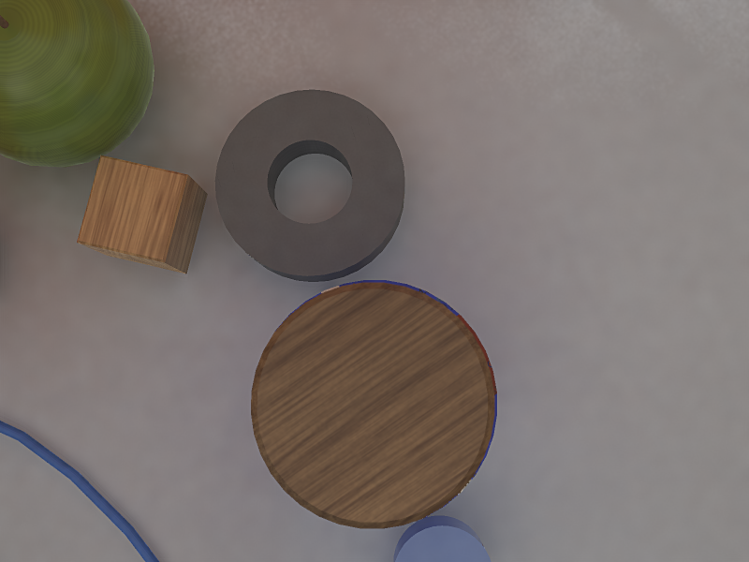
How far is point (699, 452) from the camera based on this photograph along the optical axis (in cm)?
31.5

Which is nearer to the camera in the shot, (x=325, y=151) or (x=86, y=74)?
(x=86, y=74)

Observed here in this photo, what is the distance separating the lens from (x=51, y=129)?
0.926 ft

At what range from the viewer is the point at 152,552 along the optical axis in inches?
12.40

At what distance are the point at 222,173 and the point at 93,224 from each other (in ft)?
0.164

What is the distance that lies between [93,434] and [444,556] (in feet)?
0.464

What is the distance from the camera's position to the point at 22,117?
27.8 centimetres

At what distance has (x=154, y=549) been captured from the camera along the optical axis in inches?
12.47

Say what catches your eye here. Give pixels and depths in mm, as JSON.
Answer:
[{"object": "block", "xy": [142, 214], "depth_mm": 298}]

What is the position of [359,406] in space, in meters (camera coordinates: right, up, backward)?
(-0.004, -0.033, -0.219)

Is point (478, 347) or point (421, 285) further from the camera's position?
point (421, 285)

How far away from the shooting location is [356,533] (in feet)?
1.034

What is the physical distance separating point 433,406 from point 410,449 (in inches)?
0.50

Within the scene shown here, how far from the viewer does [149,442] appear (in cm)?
32.1

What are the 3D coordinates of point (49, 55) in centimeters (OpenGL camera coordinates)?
(-10.6, 7.3, -27.2)

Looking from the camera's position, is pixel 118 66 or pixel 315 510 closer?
pixel 315 510

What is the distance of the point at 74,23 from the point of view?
27.5cm

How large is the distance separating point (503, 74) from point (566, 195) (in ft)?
0.180
